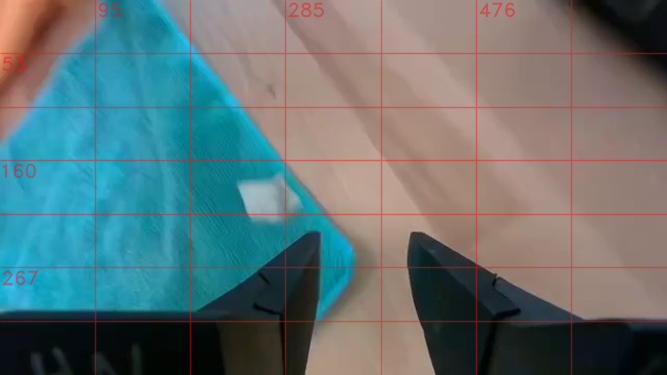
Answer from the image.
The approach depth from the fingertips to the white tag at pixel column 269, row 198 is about 7.4 cm.
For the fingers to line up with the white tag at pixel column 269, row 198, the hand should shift 4.7 cm to the left.
